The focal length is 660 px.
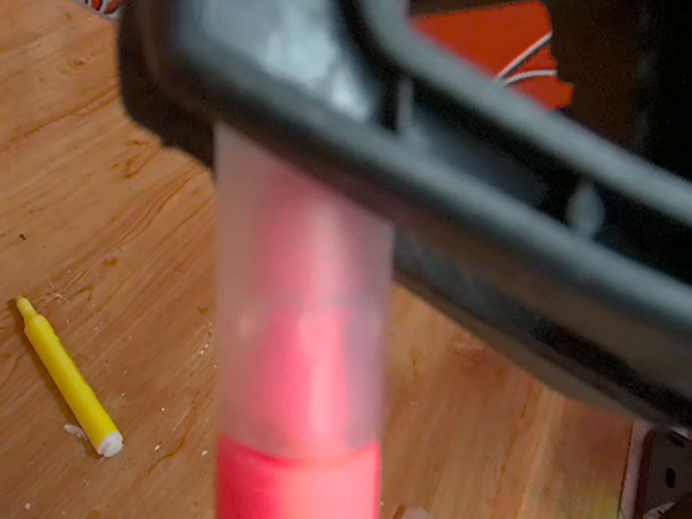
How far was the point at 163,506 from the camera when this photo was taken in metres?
0.34

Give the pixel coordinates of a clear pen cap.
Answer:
(300, 327)

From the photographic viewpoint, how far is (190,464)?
360mm

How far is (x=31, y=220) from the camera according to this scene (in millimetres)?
456

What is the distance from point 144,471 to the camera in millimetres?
348

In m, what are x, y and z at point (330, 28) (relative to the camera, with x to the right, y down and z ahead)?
(-0.002, -0.016, 0.051)

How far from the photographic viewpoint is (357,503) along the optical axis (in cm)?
5.5

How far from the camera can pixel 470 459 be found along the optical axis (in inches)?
16.75

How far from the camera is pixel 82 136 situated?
1.774 feet

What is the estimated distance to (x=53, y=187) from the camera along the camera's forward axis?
0.49 m
